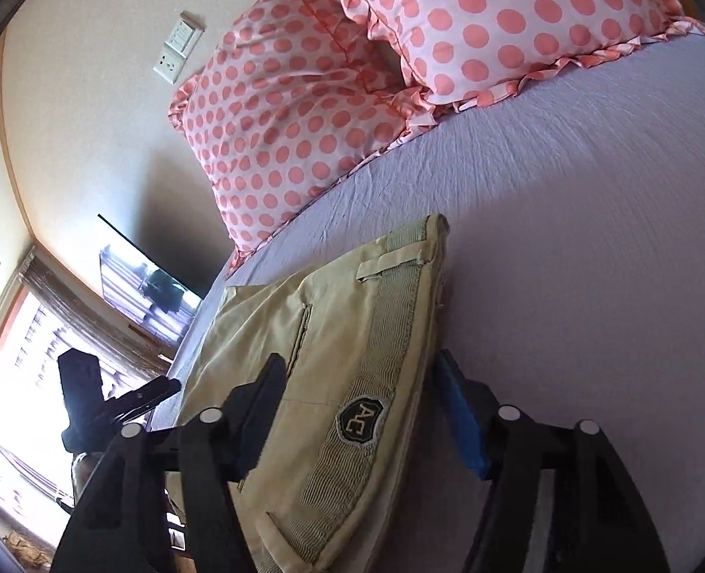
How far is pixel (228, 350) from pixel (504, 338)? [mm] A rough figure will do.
224
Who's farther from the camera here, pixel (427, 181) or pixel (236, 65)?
pixel (236, 65)
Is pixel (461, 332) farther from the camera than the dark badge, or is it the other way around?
pixel (461, 332)
